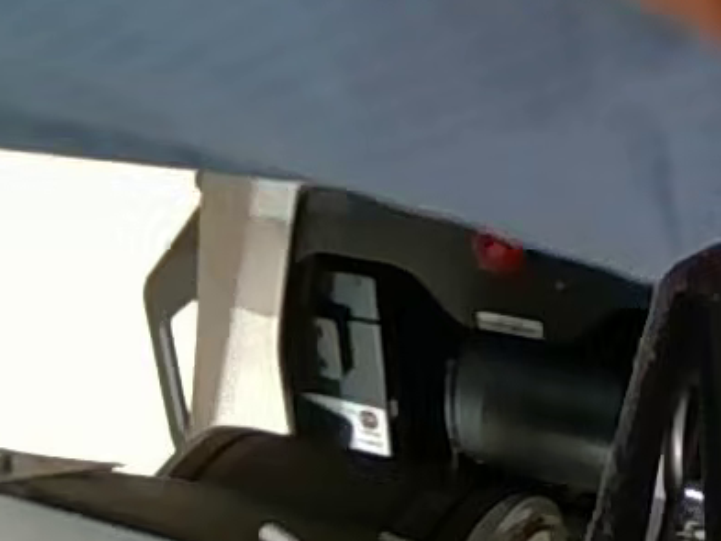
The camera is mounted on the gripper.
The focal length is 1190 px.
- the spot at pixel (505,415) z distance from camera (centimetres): 75.1
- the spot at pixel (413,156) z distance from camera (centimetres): 26.8
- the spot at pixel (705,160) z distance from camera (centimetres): 21.9
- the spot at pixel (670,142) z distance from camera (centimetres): 22.2
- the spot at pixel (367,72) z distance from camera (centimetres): 26.1
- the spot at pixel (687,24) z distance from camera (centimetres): 20.4
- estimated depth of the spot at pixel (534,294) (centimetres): 68.7
